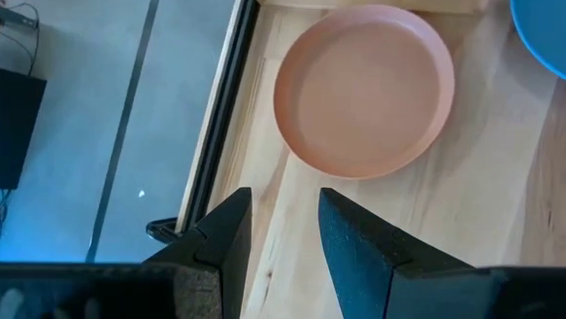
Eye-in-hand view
Operator: how do i move the hand so it points straight at the round peach plate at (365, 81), left/right and up/down
A. right by 4 in, up by 0 in
B. left by 4 in, up by 0 in
Robot: A. right by 4 in, up by 0 in
Operator: Determine the axial distance between the fingertips and the round peach plate.
A. 20 in
B. 10 in
Robot: B. 10 in
